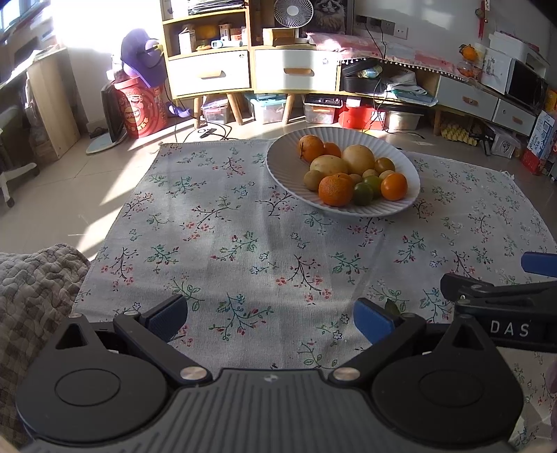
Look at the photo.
- Please tell me the depth of the rough orange at pixel (310, 145) as seen from the camera. Measure in metres. Roughly is fine.
- 0.33 m
- Please tell me the depth of the smooth orange fruit at pixel (335, 189) as seen from the camera. Measure in metres. Roughly is fine.
- 0.26 m
- Please tell me the depth of the white ribbed plate as seen from the camera. Measure in metres. Roughly is fine.
- 0.33 m
- Please tell me the depth of the round tan fruit at pixel (358, 156) as seen from the camera. Measure in metres. Roughly is fine.
- 0.33 m
